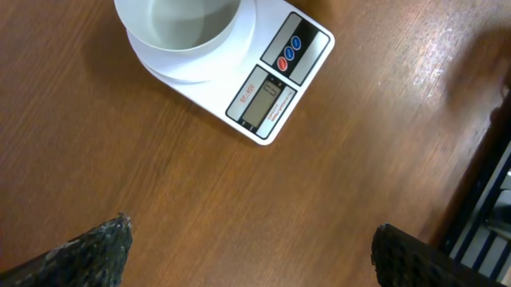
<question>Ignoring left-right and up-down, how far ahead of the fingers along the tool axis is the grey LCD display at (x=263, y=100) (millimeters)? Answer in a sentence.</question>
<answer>Looking down the gripper's axis, the fingertips are behind the grey LCD display at (x=263, y=100) by 214mm.</answer>
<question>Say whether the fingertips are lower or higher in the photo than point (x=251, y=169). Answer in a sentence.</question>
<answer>In the photo, the fingertips appear lower than point (x=251, y=169).</answer>
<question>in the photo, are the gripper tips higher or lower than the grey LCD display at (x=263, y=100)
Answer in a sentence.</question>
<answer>The gripper tips are lower in the photo.</answer>
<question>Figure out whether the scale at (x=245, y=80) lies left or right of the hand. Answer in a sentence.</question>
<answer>The scale at (x=245, y=80) is positioned to the gripper's left.</answer>
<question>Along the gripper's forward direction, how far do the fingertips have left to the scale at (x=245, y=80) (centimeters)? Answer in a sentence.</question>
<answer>The along-axis distance from the fingertips to the scale at (x=245, y=80) works out to 22.2cm.</answer>
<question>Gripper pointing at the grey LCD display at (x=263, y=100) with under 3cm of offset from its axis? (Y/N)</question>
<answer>Y</answer>
